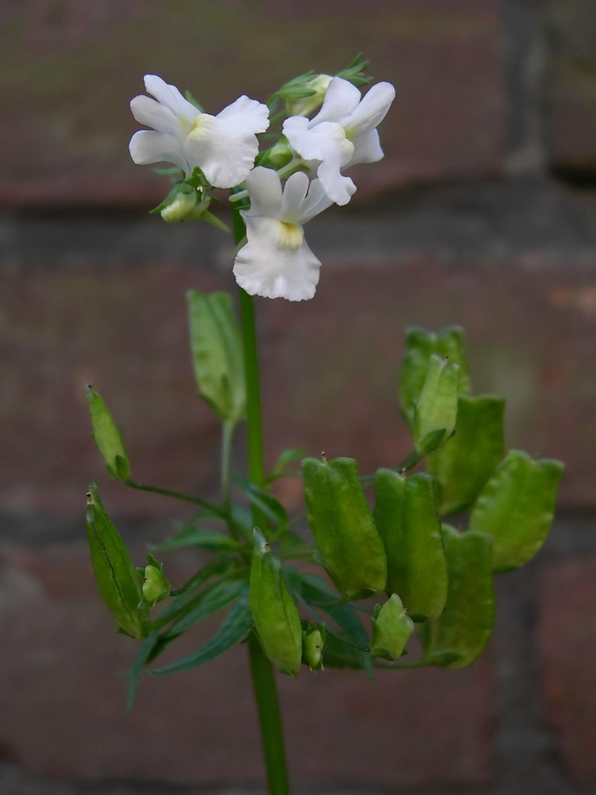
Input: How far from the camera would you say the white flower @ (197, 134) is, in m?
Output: 0.133
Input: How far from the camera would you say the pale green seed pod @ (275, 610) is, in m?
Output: 0.133
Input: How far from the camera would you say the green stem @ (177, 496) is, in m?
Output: 0.150
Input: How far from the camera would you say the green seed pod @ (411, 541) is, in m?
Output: 0.140
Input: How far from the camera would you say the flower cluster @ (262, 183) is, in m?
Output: 0.133
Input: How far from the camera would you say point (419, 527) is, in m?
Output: 0.140
